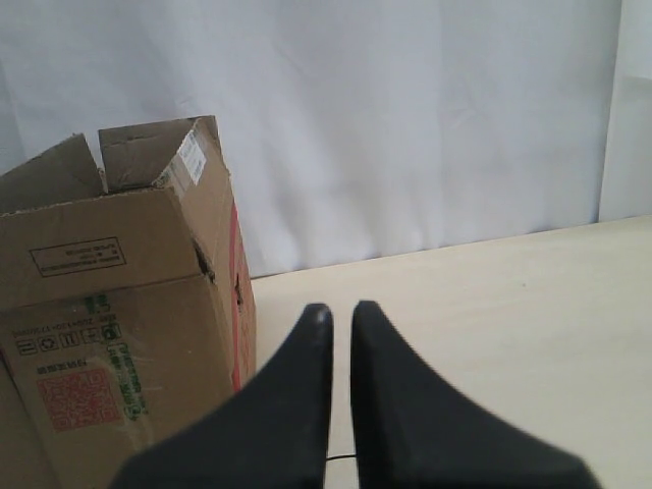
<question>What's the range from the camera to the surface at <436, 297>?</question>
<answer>58.1cm</answer>
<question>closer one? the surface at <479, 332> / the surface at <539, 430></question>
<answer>the surface at <539, 430></answer>
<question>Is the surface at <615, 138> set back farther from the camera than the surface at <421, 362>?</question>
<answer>yes</answer>
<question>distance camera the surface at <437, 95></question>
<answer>63.4cm</answer>
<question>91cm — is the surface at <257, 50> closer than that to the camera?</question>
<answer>yes</answer>
